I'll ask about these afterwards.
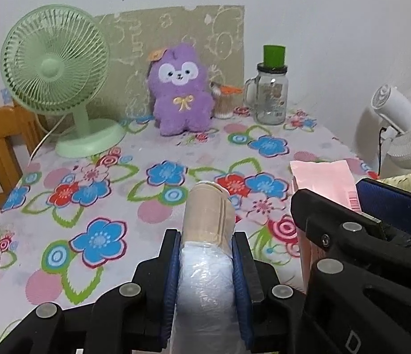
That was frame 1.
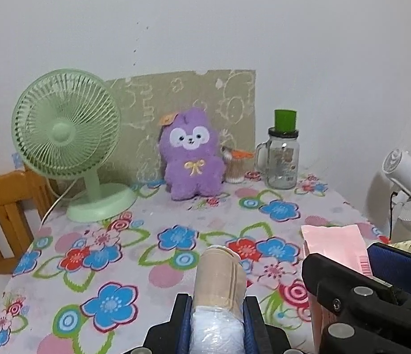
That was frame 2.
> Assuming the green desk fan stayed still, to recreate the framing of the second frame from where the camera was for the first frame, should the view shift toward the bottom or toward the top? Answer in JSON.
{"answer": "toward the top"}
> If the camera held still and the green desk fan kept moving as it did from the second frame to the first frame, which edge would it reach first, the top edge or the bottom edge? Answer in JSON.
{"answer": "the top edge"}
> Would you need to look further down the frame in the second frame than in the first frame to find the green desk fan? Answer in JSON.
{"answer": "yes"}
